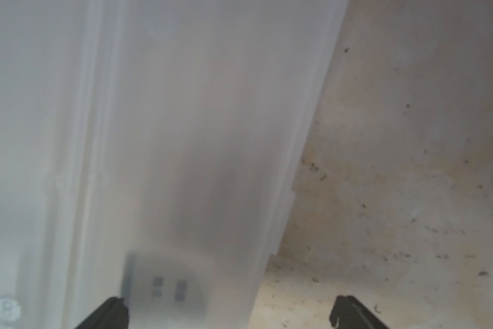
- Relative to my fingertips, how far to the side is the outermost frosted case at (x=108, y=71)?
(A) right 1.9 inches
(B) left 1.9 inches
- (B) left 1.9 inches
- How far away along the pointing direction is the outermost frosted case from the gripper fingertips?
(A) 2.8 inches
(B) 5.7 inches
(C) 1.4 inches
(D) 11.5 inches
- (C) 1.4 inches
